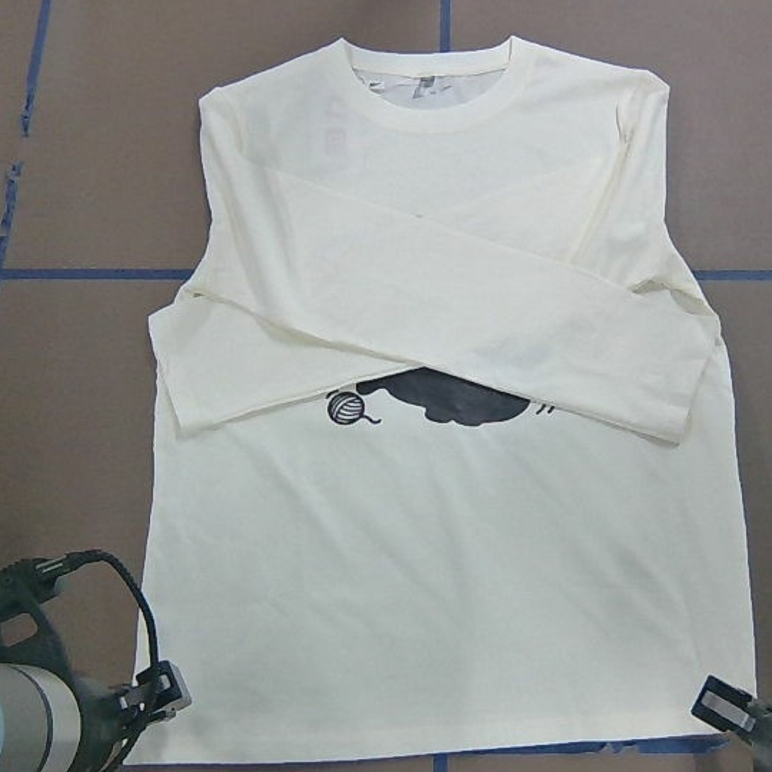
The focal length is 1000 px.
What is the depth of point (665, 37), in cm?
99.3
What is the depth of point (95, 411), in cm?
85.3
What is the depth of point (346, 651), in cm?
78.0
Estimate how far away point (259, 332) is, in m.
0.878
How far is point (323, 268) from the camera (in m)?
0.895
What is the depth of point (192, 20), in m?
0.992
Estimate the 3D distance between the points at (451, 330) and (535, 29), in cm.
34.3
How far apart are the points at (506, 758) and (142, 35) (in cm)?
75.8
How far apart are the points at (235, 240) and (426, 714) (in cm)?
44.3
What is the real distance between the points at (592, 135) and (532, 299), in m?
0.187
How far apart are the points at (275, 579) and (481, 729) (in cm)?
20.0
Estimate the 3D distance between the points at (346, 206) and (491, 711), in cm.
46.2
